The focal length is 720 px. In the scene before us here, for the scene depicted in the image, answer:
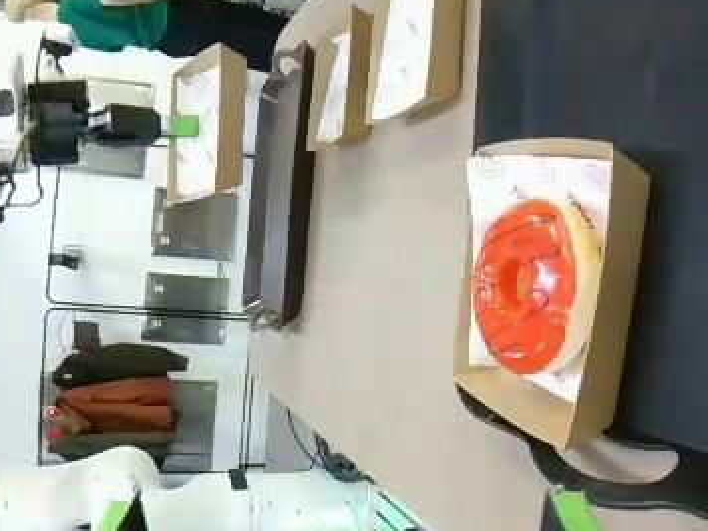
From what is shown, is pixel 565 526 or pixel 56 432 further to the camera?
pixel 56 432

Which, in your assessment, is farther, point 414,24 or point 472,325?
point 414,24

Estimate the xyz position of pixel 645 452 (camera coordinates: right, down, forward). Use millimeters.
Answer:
(137, 86, 312)

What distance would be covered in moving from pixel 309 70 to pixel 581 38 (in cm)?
56.4

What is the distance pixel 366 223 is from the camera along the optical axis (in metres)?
0.722

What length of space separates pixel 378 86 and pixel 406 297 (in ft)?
0.643

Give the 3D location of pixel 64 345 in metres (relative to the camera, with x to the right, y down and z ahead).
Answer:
(-1.647, 0.440, 3.871)

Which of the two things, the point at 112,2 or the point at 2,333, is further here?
the point at 2,333

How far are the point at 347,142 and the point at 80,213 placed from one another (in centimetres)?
346.2

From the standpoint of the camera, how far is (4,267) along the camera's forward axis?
3749 mm

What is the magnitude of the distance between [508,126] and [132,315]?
381.2cm

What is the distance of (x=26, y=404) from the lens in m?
3.787

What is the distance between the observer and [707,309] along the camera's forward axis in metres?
0.288

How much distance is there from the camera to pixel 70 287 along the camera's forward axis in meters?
3.871

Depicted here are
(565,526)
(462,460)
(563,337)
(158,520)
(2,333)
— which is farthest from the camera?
(2,333)

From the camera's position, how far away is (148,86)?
4.030m

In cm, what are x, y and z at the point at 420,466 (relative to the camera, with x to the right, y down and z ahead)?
(5.3, 15.8, 55.4)

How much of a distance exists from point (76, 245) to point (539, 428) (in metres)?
3.909

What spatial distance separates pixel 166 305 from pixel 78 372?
0.638 m

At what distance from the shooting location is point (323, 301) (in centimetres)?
83.5

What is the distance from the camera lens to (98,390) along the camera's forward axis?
3.866m

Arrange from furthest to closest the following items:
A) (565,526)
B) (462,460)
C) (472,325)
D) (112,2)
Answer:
(112,2) → (462,460) → (472,325) → (565,526)

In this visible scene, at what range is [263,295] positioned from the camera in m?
1.104
